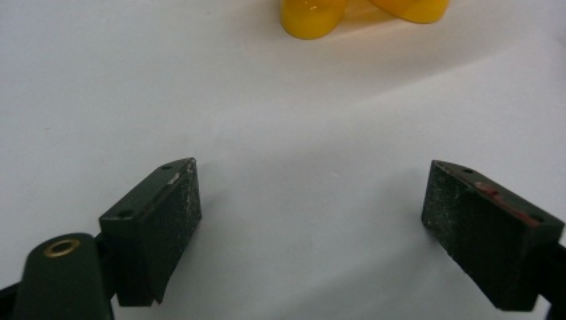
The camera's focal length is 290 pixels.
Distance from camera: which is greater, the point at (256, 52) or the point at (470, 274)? the point at (256, 52)
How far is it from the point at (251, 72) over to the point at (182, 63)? 0.033 m
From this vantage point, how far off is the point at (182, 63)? 0.135 m
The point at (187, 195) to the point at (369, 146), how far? 0.071 m
